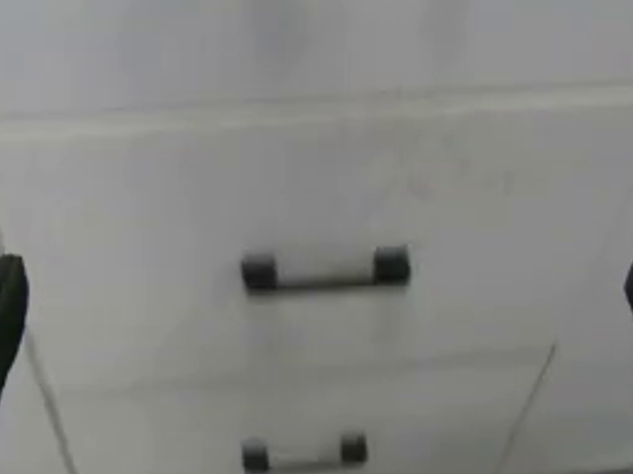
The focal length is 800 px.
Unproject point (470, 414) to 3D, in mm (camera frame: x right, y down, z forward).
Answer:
(120, 141, 627)

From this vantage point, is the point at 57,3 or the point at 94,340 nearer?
the point at 57,3

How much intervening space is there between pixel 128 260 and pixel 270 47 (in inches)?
5.92

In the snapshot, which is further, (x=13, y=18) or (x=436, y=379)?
(x=436, y=379)

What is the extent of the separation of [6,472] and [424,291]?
0.336 meters

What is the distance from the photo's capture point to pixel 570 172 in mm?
474

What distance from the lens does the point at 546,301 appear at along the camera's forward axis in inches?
21.63

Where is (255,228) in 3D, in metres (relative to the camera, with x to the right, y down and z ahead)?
(-0.037, -0.004, 0.457)

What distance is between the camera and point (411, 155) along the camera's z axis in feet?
1.457

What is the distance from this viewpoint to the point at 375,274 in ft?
1.610

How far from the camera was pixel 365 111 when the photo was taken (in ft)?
1.376

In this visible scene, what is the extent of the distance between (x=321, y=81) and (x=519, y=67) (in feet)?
0.336

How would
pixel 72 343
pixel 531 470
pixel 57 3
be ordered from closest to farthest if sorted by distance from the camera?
pixel 57 3, pixel 72 343, pixel 531 470

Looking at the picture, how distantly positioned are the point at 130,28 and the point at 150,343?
8.52 inches

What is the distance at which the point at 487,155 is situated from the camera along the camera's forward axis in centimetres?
45.4

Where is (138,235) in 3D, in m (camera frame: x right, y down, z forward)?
(-0.101, 0.000, 0.443)

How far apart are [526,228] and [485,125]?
0.290 ft

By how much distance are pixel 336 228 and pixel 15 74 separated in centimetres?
19.3

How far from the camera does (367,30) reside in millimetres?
389

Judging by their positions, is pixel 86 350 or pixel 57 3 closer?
pixel 57 3

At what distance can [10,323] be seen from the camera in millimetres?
117

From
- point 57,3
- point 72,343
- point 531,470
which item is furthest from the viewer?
point 531,470

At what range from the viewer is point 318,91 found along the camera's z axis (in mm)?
406
